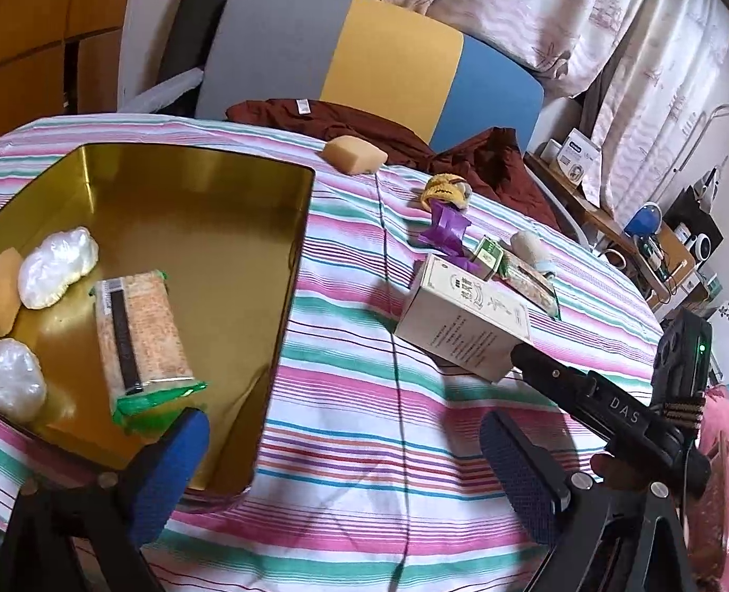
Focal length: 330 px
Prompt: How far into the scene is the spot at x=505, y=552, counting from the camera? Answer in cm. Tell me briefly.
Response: Maybe 15.5 centimetres.

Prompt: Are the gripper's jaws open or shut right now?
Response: The gripper is open, with a wide gap between its two jaws.

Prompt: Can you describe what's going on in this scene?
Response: A gripper is held over a table covered with a colourful striped cloth, where a gold tray and a group of small items such as a white box and packaged goods are laid out. Behind the table are a chair back in grey, yellow and blue panels with a dark reddish-brown garment in front of it, and pale patterned curtains. A cluttered wooden surface stands off to the right.

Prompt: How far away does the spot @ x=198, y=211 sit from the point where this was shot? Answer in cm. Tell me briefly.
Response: Maybe 27.3 centimetres.

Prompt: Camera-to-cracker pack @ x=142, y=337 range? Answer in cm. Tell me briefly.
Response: 14.7 centimetres, roughly.

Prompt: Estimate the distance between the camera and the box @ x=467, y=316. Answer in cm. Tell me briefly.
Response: 21.4 centimetres.

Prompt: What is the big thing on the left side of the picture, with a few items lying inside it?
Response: A shiny gold-coloured tray

